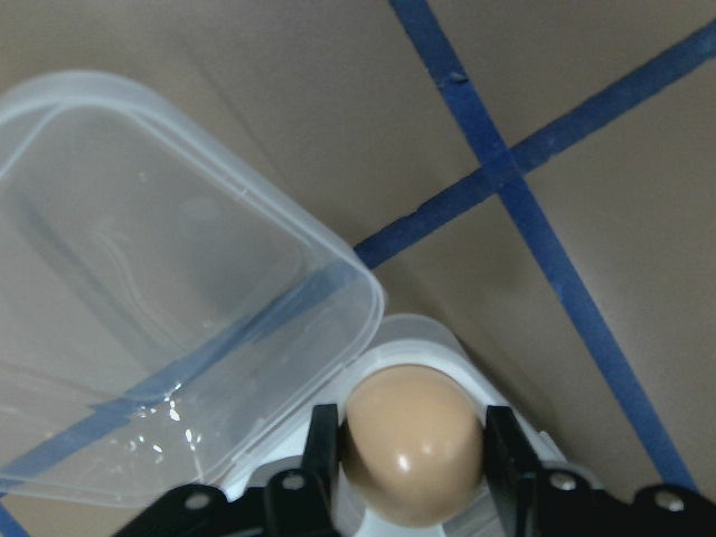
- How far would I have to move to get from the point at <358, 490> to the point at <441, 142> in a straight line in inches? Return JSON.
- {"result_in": 4.2}
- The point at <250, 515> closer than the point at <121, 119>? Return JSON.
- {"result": true}
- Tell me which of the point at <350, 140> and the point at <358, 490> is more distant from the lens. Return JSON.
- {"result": "point at <350, 140>"}
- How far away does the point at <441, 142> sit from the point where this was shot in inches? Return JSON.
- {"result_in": 6.5}
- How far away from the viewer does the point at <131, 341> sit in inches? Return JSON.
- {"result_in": 7.3}
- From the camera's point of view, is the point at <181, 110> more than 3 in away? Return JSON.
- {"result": true}
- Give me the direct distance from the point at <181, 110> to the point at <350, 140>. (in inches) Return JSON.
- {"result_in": 2.2}
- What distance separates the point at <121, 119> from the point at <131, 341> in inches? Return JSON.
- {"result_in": 3.0}
